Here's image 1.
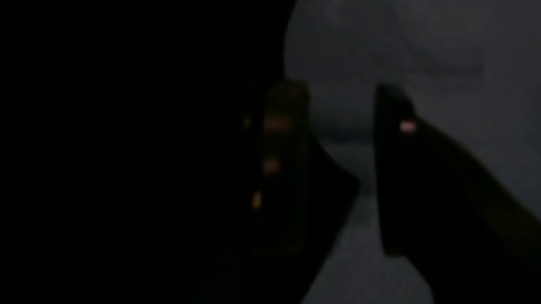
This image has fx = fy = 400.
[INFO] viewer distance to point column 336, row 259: 7.9 inches
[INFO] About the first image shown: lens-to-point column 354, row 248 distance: 7.8 inches
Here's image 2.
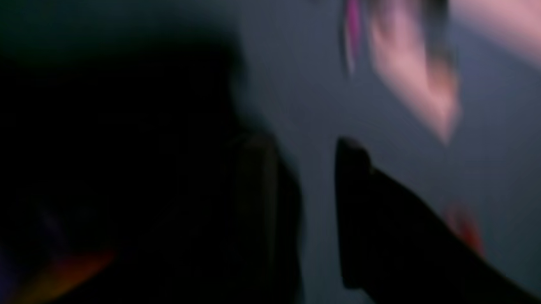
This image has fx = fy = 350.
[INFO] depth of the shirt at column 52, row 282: 9.3 inches
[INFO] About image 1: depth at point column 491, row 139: 7.7 inches
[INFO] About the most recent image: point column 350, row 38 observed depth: 16.6 inches
